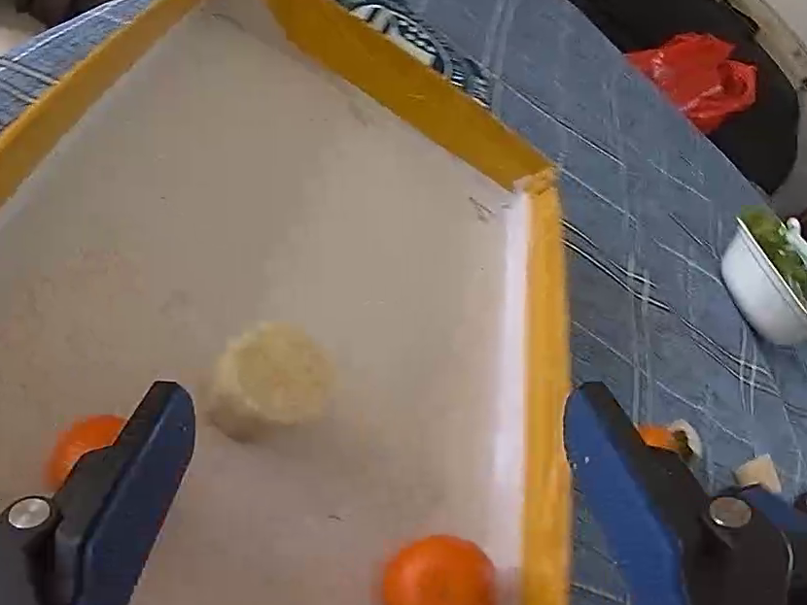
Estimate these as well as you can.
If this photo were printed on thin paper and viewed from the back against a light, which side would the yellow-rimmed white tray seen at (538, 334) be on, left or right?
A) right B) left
B)
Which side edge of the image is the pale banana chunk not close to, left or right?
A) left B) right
B)
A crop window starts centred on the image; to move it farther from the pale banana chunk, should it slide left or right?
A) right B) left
A)
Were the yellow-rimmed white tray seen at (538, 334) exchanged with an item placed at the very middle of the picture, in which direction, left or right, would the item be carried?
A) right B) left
A)
